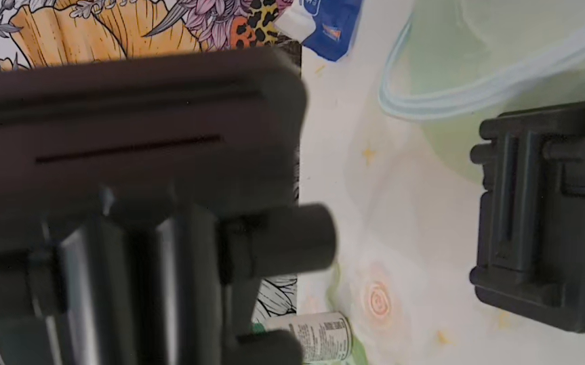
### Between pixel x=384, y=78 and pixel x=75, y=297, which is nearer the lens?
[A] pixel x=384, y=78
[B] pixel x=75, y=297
[B]

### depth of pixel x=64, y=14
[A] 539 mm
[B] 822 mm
[A]

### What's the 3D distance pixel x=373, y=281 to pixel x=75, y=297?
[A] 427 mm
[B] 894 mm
[A]

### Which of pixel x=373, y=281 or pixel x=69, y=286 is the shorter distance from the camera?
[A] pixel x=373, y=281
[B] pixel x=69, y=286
[B]

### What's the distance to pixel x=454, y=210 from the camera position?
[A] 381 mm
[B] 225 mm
[A]

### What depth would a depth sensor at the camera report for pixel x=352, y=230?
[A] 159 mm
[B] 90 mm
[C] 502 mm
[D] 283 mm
[C]

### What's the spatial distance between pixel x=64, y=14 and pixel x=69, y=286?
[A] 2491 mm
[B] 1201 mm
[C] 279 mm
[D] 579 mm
[D]

